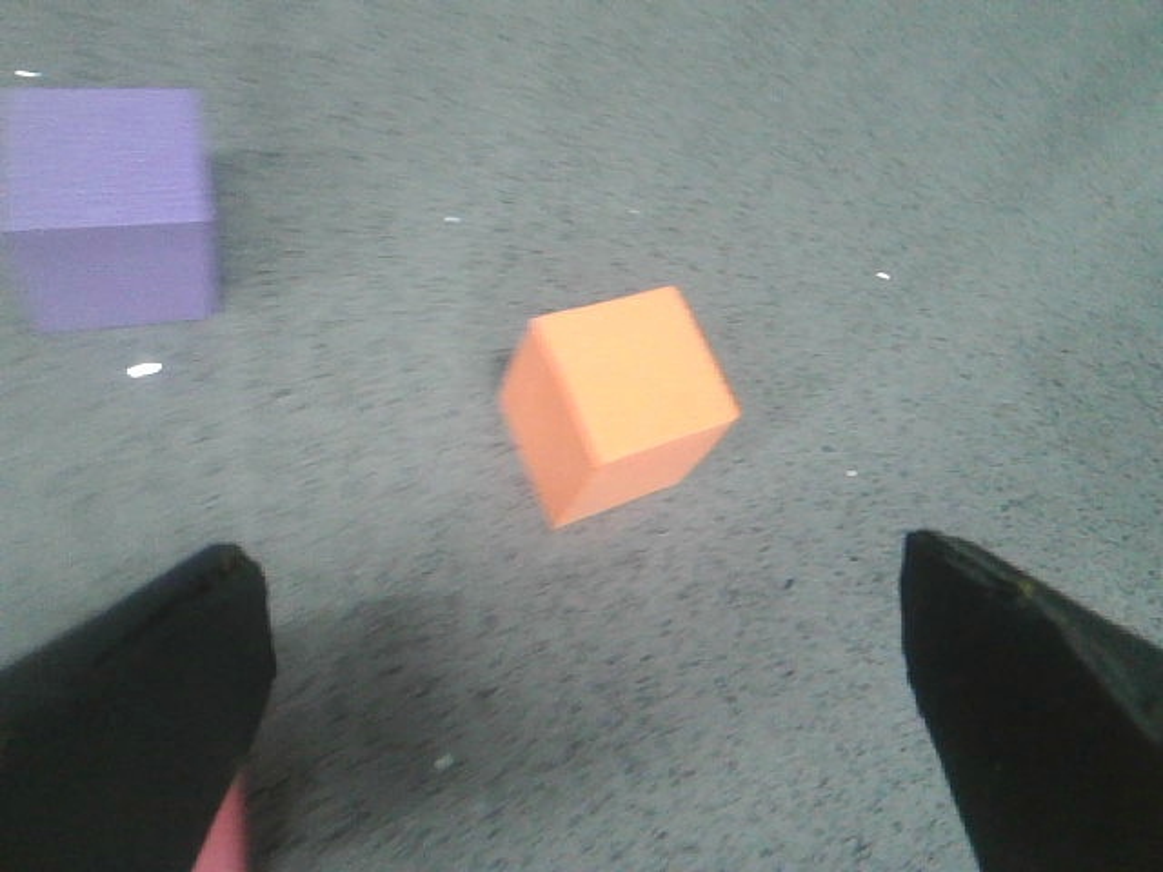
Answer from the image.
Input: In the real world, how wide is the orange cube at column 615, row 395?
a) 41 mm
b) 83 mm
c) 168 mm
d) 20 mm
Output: b
